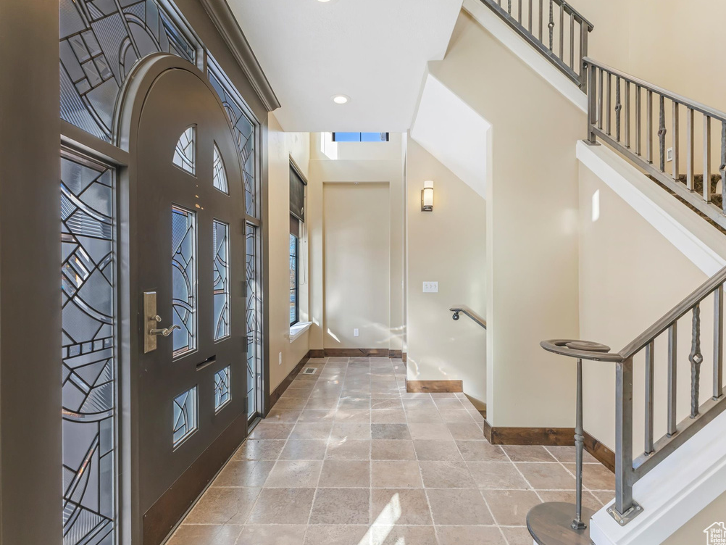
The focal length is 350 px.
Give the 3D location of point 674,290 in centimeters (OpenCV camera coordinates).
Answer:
(154, 9, 172)

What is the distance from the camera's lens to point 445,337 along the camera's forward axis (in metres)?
3.73

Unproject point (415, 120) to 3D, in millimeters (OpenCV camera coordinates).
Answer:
(498, -1432, 3323)

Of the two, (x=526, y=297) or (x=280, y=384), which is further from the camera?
(x=280, y=384)

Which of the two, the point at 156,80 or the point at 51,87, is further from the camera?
the point at 156,80

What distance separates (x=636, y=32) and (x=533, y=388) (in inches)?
126

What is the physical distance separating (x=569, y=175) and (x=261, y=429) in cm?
300

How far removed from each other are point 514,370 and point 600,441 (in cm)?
64

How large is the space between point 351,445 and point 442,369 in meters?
1.53

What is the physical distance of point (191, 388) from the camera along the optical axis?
186 cm

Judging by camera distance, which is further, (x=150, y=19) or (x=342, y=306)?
(x=342, y=306)

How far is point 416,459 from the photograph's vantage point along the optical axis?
7.64 feet

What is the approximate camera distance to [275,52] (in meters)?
2.45

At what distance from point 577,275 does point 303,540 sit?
2339 millimetres

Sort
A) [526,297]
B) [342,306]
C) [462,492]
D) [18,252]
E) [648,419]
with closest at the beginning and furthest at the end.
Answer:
[18,252] → [648,419] → [462,492] → [526,297] → [342,306]

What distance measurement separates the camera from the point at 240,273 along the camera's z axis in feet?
8.34

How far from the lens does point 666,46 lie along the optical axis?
301cm

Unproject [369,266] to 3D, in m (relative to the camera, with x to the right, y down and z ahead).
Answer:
(0.10, -0.09, 5.50)

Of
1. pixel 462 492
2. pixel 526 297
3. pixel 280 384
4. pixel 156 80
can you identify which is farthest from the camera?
pixel 280 384

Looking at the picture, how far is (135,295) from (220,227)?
0.95m

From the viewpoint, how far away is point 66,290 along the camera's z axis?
115 centimetres

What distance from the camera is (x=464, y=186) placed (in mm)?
3768

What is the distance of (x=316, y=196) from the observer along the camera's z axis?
5.44 m
